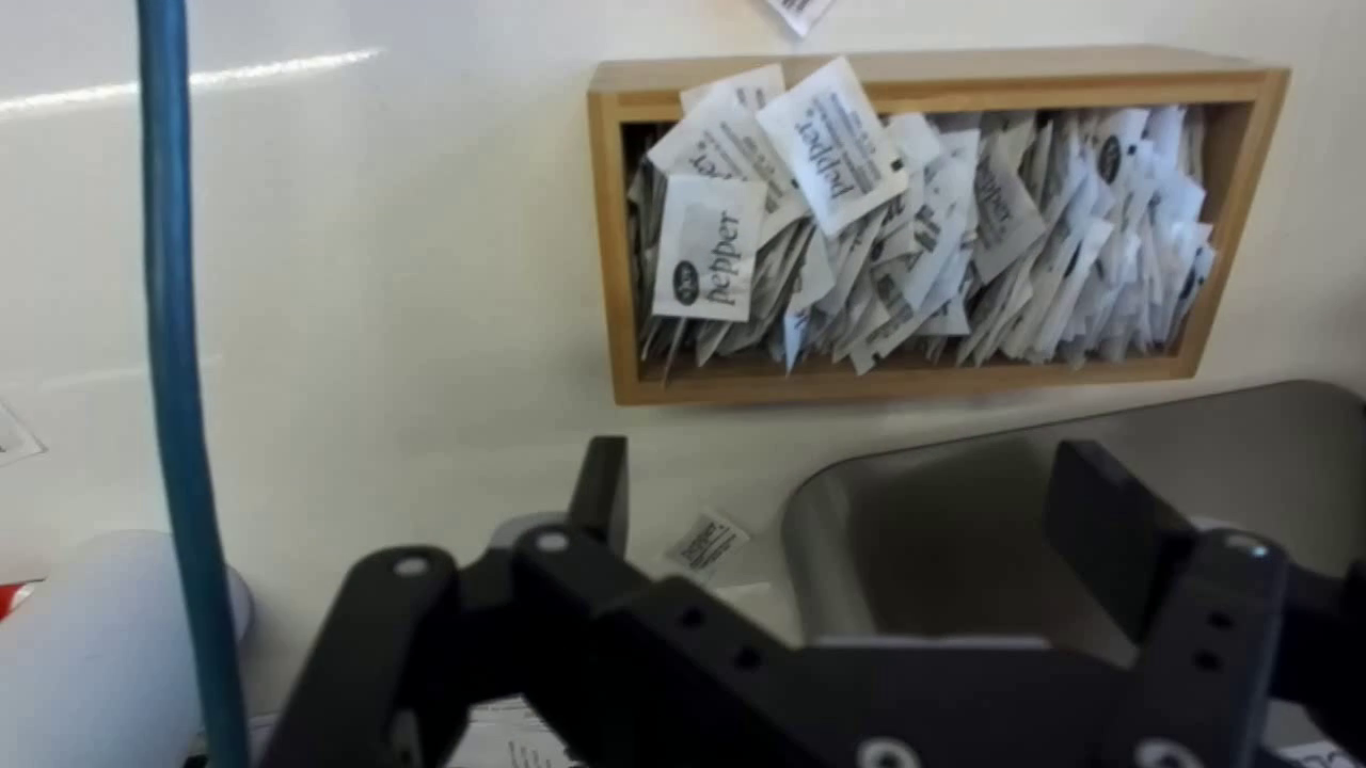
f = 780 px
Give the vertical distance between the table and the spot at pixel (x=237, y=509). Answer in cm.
0

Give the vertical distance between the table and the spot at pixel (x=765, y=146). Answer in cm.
7

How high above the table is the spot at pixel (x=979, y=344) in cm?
6

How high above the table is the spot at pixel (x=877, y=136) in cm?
6

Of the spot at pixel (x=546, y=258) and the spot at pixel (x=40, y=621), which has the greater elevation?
spot at pixel (x=40, y=621)

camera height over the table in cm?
27

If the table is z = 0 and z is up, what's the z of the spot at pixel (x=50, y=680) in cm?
8

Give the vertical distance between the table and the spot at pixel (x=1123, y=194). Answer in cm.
6

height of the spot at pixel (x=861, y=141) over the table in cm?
6

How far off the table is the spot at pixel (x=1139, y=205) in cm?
6

